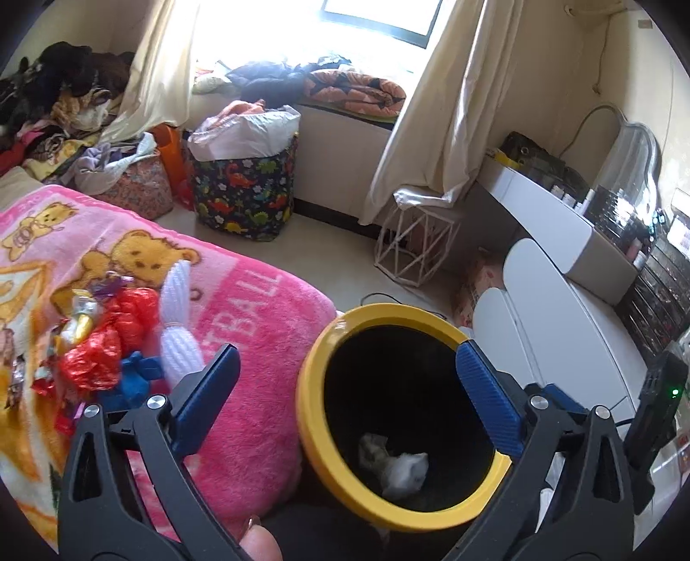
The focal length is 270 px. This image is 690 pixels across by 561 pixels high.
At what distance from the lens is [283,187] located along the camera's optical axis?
117.8 centimetres

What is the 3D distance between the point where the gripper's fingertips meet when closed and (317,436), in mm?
99

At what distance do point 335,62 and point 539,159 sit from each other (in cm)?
117.5

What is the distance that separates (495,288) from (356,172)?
93.6 centimetres

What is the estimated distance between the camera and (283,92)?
3.604 ft

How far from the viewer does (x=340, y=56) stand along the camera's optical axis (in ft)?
3.781

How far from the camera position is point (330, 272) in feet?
4.058

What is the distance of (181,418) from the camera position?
0.199ft

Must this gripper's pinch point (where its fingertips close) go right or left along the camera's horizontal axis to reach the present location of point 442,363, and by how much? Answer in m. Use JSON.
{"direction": "right", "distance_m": 0.138}

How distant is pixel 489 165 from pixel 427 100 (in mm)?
409

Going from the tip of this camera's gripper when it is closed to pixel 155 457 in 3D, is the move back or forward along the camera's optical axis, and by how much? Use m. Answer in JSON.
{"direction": "back", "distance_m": 0.090}

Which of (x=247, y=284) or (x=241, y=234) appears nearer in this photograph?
(x=247, y=284)

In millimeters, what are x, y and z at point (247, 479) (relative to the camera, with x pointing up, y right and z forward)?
(-179, -85, 169)

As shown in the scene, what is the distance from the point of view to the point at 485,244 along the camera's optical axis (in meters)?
1.341

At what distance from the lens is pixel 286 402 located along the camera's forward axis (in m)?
0.246

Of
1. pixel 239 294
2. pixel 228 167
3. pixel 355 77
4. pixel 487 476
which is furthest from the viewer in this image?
pixel 355 77

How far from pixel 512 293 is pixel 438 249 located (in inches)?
24.73

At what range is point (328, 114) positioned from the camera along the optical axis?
3.927 ft

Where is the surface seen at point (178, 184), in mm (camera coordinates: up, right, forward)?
(540, -1006, 1311)

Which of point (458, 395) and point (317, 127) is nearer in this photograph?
point (458, 395)

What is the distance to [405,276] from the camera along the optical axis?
1.344 m

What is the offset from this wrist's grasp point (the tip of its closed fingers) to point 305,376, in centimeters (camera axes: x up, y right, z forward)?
(-5.1, -3.3, 8.0)

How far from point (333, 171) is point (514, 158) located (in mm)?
961

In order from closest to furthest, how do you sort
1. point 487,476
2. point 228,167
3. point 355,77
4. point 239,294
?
point 487,476 < point 239,294 < point 228,167 < point 355,77

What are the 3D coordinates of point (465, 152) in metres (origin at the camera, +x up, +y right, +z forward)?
(0.525, 0.518, 0.976)

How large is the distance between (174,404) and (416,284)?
1314mm
